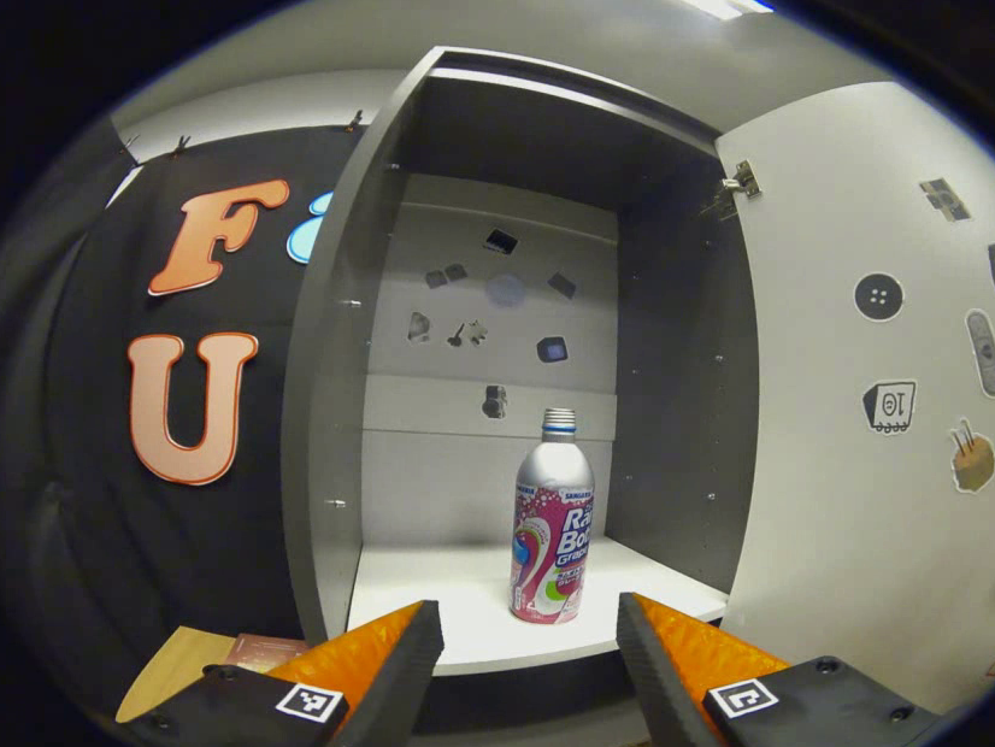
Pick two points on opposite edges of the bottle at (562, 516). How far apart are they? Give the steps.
Actual size ≈ 6.1 cm
Edge pixels: (515, 513), (592, 518)
Size in pixels = √((592 - 515)² + (518 - 513)²) = 77 px
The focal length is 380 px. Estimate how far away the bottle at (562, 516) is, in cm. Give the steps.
Depth = focal length × actual size / size in pixels = 380 × 6.1 / 77 = 30.1 cm
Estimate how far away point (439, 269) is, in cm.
46.4
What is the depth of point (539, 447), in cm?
31.0
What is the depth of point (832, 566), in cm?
20.3
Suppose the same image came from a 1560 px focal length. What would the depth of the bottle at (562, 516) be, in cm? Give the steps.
Depth = focal length × actual size / size in pixels = 1560 × 6.1 / 77 = 123.6 cm
